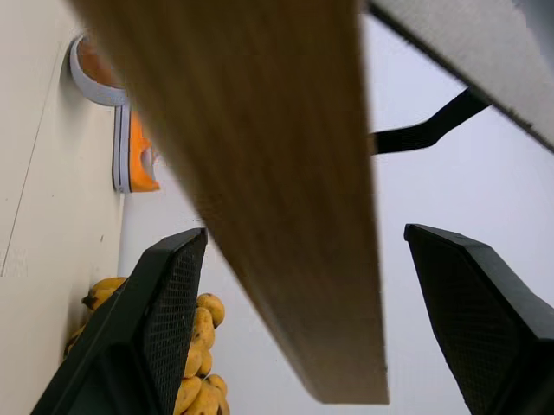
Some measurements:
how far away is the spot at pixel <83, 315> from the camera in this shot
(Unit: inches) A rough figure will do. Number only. 16
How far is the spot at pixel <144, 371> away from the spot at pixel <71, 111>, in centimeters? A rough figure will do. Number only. 38
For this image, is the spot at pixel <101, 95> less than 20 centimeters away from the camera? no
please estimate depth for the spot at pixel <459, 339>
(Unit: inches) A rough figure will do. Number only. 3
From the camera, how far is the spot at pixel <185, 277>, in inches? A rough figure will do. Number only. 3
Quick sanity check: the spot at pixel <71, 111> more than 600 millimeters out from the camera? no
